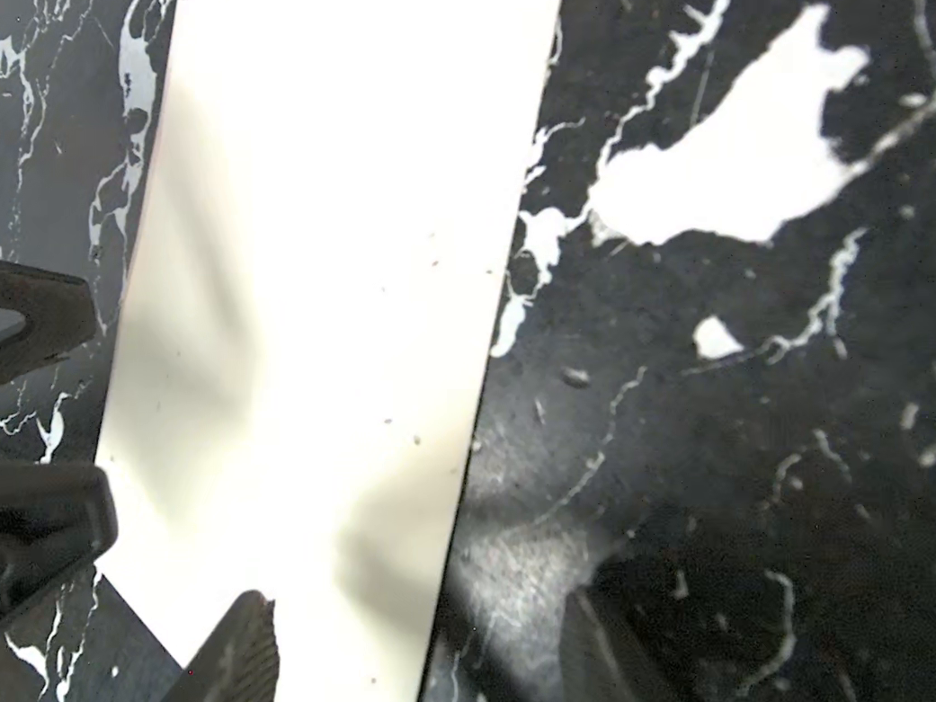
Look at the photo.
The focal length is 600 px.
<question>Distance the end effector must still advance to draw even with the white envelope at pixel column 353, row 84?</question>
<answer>6.8cm.</answer>
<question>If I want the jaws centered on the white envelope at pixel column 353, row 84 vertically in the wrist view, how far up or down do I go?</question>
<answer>Up by 6.4cm.</answer>
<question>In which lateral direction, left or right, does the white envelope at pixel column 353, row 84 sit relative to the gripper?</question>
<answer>Left.</answer>
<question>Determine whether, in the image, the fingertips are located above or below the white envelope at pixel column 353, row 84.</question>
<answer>Below.</answer>
